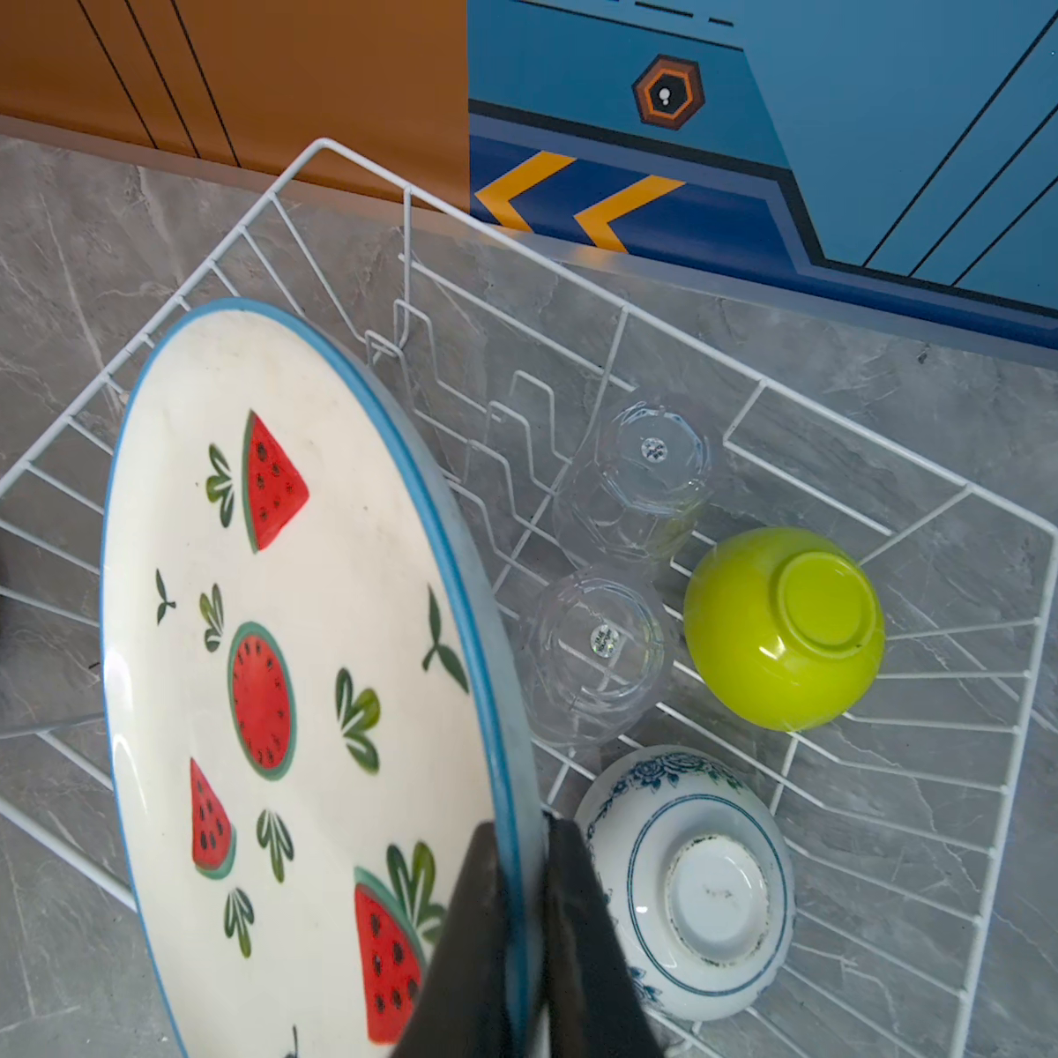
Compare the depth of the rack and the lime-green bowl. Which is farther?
the rack
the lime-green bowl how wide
0.10m
